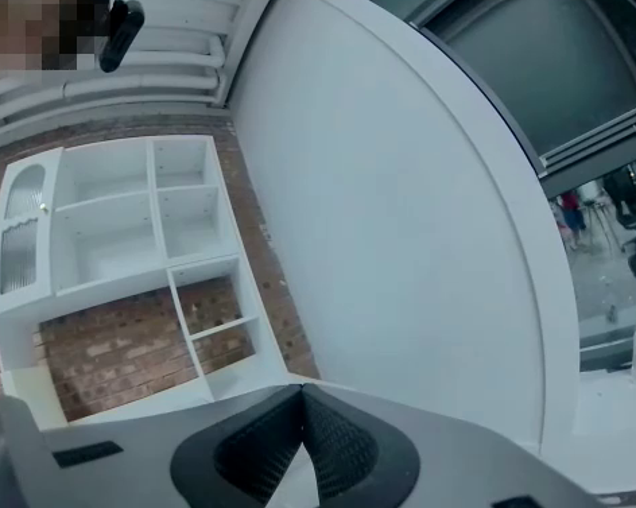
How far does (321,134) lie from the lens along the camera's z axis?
783 millimetres

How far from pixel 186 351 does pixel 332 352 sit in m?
0.687

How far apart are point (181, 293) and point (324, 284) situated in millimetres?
666

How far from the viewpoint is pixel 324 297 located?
91.7cm

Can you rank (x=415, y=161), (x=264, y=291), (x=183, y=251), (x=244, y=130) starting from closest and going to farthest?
1. (x=415, y=161)
2. (x=183, y=251)
3. (x=264, y=291)
4. (x=244, y=130)

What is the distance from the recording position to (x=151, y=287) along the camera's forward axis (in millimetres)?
681

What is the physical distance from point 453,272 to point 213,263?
0.785m

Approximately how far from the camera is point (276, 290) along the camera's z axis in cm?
110.2

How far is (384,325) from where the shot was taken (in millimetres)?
689

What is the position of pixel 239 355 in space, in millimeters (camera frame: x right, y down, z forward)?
(-378, 477, 857)

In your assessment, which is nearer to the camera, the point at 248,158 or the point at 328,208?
the point at 328,208

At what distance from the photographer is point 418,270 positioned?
0.577 meters

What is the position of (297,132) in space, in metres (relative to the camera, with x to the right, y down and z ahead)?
(-0.092, -0.565, 0.888)

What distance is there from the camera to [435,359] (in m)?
0.549

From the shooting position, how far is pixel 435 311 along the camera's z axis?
54.5cm

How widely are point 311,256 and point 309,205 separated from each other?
0.231 metres

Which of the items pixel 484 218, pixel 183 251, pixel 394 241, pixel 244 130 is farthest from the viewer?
pixel 244 130

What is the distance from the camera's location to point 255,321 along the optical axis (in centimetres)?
74.6

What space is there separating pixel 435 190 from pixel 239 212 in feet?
3.325

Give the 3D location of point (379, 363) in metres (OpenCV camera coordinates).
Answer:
(0.249, 0.430, 0.725)

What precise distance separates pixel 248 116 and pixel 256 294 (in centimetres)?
118.6

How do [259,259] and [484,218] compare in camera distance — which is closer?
[484,218]

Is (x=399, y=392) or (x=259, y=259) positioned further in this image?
(x=259, y=259)
